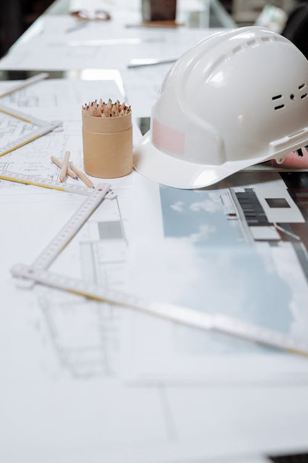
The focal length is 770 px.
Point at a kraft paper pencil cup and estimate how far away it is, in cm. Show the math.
Pixel: (107, 145)
Endpoints: (105, 117), (109, 178)
Apparent span = sqrt((109 - 105)**2 + (178 - 117)**2) = 61 px
True span ~ 10.0 cm
Depth = focal length * true span / apparent span = 770 * 10.0 / 61 = 126.2 cm
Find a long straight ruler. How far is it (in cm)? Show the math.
Pixel: (72, 226)
Endpoints: (36, 268), (108, 184)
Apparent span = sqrt((108 - 36)**2 + (268 - 184)**2) = 111 px
True span ~ 16.4 cm
Depth = focal length * true span / apparent span = 770 * 16.4 / 111 = 113.8 cm
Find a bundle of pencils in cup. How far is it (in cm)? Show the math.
Pixel: (105, 108)
Endpoints: (81, 108), (130, 109)
Apparent span = sqrt((130 - 81)**2 + (109 - 108)**2) = 49 px
True span ~ 8.1 cm
Depth = focal length * true span / apparent span = 770 * 8.1 / 49 = 127.3 cm
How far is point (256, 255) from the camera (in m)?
1.099
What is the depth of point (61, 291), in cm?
103.7
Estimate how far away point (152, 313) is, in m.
1.003
